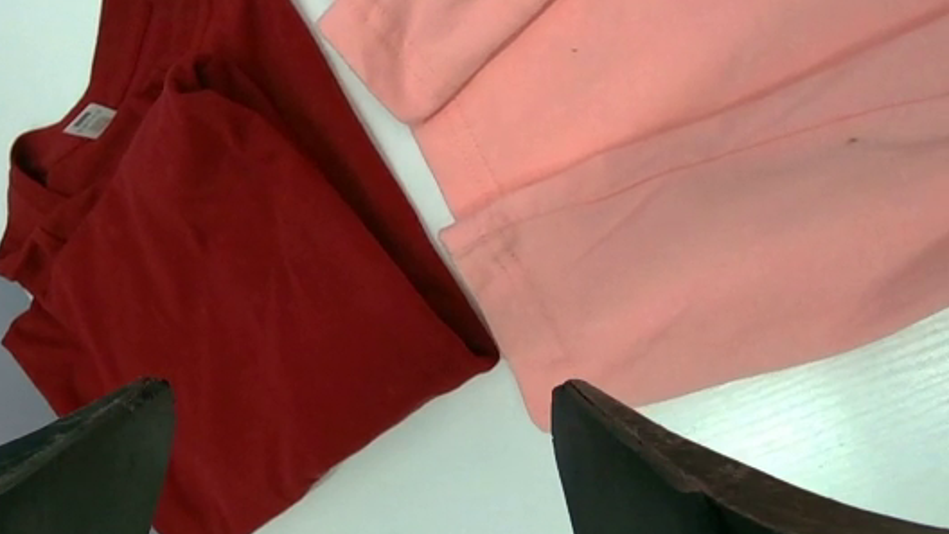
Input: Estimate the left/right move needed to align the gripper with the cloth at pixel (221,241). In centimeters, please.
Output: 7.2 cm left, approximately.
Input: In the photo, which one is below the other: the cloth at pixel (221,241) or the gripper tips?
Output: In the photo, the gripper tips are below the cloth at pixel (221,241).
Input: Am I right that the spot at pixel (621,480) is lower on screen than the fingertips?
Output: Yes.
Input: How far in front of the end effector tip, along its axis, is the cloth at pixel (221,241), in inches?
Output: 6.2 in.
